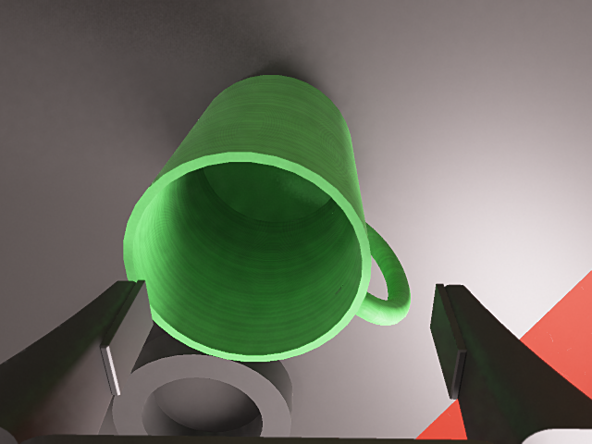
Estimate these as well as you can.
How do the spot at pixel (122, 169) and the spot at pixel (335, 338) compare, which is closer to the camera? The spot at pixel (122, 169).
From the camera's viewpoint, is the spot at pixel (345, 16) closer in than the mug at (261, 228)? Yes.
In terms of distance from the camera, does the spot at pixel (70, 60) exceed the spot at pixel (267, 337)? Yes.
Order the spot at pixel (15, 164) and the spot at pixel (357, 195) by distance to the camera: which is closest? The spot at pixel (357, 195).
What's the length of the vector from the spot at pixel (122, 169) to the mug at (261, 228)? 7.9 cm.
